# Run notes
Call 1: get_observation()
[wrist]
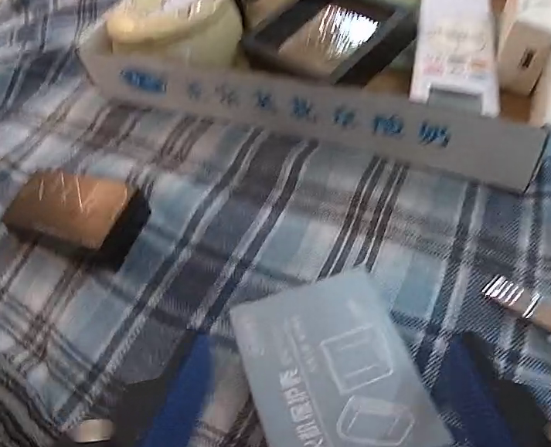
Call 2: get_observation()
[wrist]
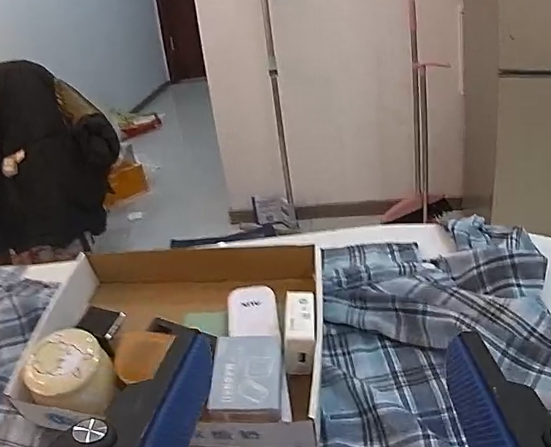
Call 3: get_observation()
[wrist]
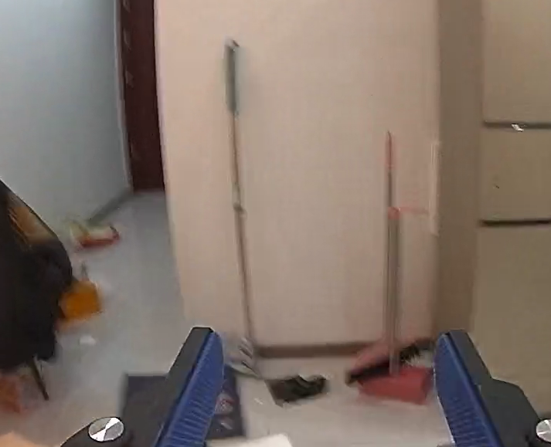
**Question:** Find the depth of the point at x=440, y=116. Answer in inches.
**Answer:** 57.8 in

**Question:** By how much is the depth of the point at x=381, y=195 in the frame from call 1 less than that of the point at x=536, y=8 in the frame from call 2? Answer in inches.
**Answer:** 31.4 in

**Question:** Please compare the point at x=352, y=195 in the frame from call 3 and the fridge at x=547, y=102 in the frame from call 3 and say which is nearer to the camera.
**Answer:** the fridge at x=547, y=102 in the frame from call 3

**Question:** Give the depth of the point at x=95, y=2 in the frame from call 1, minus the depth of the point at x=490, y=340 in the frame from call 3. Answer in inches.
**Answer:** -34.9 in

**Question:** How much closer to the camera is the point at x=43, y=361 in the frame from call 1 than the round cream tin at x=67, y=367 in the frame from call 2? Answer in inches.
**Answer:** 6.2 in

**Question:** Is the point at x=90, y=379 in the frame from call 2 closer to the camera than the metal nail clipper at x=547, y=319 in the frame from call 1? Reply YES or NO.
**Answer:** NO

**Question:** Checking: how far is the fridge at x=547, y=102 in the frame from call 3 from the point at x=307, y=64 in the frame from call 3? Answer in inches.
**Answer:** 30.8 in

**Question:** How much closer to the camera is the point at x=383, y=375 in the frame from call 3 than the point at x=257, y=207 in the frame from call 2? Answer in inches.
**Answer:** 15.8 in

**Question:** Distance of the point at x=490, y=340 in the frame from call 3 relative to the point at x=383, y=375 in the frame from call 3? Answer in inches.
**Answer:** 17.8 in

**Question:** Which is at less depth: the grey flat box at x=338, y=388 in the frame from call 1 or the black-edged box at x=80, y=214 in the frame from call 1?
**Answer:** the grey flat box

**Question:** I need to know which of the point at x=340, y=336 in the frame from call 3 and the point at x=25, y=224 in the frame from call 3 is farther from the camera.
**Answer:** the point at x=340, y=336 in the frame from call 3

